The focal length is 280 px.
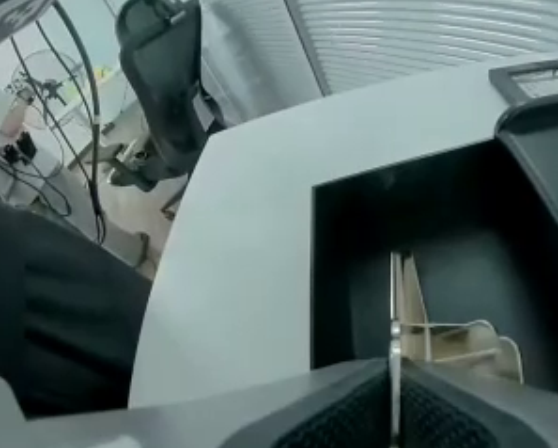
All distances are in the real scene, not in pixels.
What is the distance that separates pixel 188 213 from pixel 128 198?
1.92 metres

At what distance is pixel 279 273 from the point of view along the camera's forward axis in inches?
8.91

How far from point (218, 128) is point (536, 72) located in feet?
4.28

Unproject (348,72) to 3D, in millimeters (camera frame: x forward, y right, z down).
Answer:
(813, 190, -476)

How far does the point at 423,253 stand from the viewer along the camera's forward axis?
17.4 centimetres

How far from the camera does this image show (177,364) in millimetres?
229

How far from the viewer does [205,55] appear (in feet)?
5.46

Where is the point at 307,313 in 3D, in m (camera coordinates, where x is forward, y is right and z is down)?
(0.196, 0.017, 0.062)

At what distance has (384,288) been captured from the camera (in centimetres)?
17.8

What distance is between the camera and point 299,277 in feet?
0.71

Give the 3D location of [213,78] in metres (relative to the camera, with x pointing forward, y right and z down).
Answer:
(1.757, -0.453, -0.888)

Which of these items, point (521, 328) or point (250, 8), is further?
point (250, 8)

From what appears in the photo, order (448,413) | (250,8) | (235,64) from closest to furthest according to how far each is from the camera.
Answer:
(448,413), (250,8), (235,64)

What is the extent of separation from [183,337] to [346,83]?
880 mm

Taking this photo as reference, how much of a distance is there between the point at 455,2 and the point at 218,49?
1.36 meters

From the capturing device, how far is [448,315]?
0.480ft

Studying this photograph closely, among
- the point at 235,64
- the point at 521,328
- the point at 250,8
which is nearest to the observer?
the point at 521,328

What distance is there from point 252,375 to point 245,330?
0.111 ft

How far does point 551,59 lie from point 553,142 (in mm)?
244

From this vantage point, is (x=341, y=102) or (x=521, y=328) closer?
(x=521, y=328)

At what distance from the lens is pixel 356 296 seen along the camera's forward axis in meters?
0.18

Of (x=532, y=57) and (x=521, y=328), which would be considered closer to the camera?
(x=521, y=328)

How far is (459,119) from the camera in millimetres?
222
